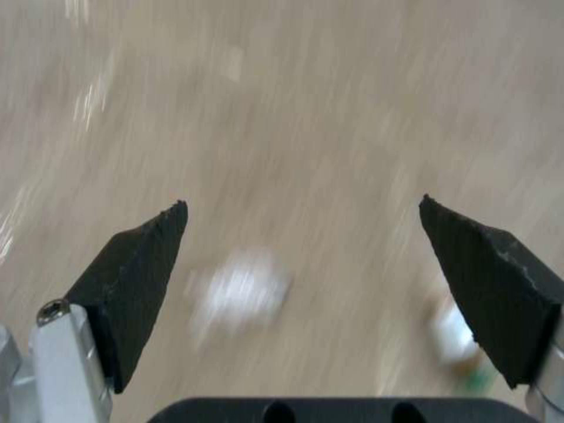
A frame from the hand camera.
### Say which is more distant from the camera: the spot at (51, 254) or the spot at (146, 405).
the spot at (51, 254)

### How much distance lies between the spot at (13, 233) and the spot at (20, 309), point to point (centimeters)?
about 9.3cm

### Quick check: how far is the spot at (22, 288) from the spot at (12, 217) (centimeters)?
about 9.3cm

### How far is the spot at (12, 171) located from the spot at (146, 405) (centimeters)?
about 33.9cm

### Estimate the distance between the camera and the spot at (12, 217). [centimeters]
about 41.7cm

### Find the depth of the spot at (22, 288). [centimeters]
about 38.1cm

